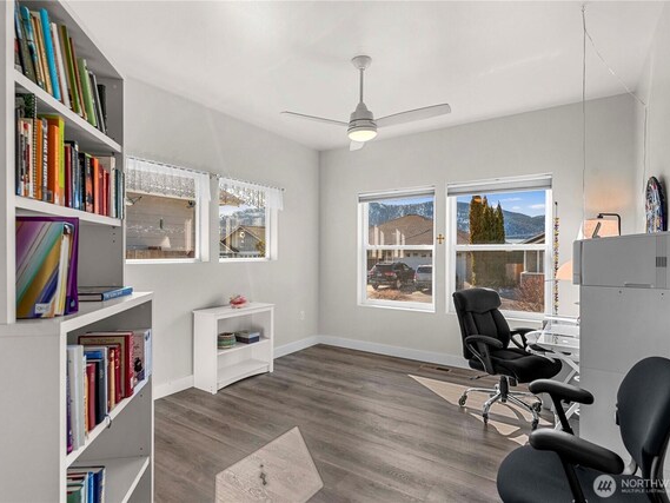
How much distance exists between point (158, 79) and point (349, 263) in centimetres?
307

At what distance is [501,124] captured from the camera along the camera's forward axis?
4058 mm

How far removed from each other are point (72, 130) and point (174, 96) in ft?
7.80

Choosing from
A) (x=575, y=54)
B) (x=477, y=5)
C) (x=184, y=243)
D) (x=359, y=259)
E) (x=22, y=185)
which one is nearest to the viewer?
(x=22, y=185)

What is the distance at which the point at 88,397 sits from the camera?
1120mm

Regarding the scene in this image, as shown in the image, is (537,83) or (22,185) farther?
(537,83)

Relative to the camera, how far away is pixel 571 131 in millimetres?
3703

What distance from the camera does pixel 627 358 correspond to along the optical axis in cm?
179

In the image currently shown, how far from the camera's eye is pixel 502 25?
2.37 meters

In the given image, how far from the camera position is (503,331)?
11.0 ft

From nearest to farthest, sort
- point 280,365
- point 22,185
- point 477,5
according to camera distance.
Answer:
1. point 22,185
2. point 477,5
3. point 280,365

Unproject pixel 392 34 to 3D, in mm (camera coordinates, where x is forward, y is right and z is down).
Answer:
(2457, 377, -1419)

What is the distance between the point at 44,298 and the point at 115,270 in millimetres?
672

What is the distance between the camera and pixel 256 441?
2.60 meters

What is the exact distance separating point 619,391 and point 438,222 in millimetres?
3025

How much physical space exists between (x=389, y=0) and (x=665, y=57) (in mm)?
1610

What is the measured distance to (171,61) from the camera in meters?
2.83

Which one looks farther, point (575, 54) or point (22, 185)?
point (575, 54)

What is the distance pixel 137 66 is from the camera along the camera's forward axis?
9.52ft

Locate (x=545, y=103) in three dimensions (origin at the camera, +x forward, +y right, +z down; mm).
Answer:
(3685, 2046, -1440)

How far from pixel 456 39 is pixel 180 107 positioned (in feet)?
8.11

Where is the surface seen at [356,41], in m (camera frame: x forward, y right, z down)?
(2.54, 0.14, -1.42)

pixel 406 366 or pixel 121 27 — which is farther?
pixel 406 366
